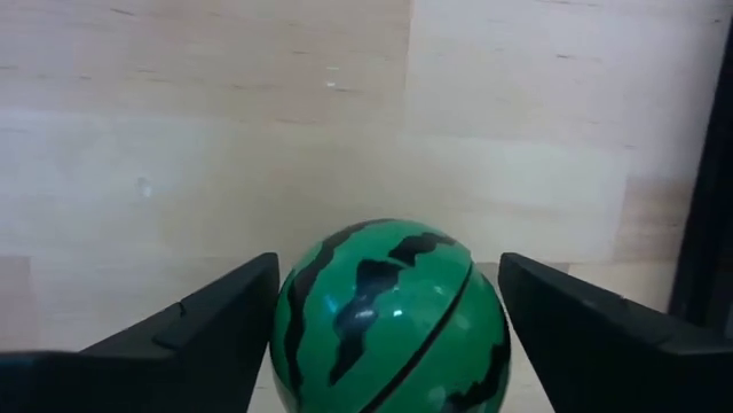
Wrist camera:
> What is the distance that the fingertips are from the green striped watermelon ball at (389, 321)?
35 millimeters
